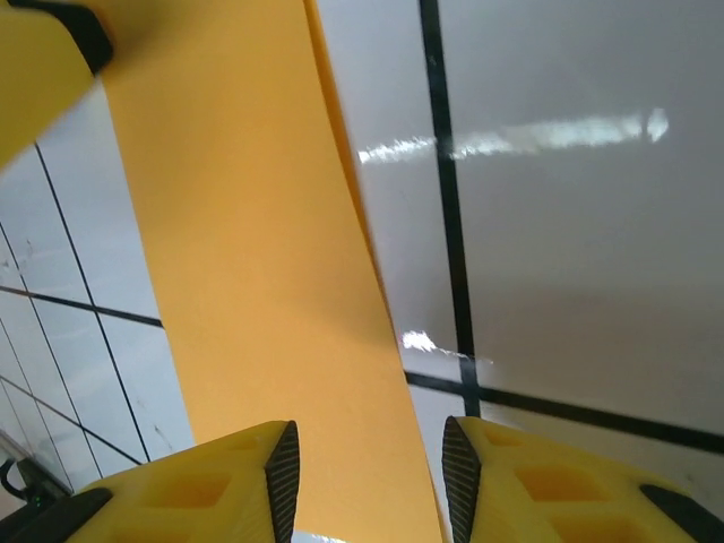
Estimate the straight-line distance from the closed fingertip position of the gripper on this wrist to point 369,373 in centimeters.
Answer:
2.7

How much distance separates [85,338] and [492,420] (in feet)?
0.767

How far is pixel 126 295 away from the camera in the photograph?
0.194 metres

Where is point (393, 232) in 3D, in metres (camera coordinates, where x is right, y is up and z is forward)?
(0.007, 0.010, 0.099)

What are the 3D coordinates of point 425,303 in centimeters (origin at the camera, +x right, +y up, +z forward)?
(1.4, -0.6, 10.0)

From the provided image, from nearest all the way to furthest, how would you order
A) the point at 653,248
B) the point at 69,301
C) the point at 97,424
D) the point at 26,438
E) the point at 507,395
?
the point at 653,248 → the point at 507,395 → the point at 69,301 → the point at 97,424 → the point at 26,438

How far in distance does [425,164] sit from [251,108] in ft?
0.167

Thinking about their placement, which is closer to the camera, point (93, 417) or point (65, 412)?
point (93, 417)

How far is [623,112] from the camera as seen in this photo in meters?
0.067

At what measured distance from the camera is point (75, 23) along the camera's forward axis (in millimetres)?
130

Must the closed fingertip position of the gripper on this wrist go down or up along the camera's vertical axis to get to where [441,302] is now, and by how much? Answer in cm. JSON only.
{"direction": "up", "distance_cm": 2.9}

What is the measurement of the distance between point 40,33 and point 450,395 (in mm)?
116

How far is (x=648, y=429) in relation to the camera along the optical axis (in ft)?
0.261

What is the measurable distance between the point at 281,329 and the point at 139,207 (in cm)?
7.5

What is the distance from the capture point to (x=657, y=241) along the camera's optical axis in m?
0.069

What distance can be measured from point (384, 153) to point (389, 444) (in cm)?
7.7

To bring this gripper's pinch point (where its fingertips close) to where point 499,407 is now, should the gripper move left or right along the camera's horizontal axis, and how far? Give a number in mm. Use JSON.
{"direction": "right", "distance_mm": 28}

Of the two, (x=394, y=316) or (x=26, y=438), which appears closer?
(x=394, y=316)

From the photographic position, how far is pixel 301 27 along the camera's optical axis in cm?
9.5

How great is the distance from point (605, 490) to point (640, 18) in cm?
6.6

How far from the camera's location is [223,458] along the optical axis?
0.072 meters

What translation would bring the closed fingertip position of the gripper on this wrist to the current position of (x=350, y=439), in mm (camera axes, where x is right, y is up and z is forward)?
(-5, -14, 39)

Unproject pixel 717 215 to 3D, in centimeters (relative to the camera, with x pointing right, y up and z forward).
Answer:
(5.1, 0.9, 6.4)

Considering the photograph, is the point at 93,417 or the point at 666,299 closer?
the point at 666,299

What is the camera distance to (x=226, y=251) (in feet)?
0.455

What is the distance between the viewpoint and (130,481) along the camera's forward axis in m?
0.066

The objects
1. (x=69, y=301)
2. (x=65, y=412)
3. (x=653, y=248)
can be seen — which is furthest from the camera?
(x=65, y=412)
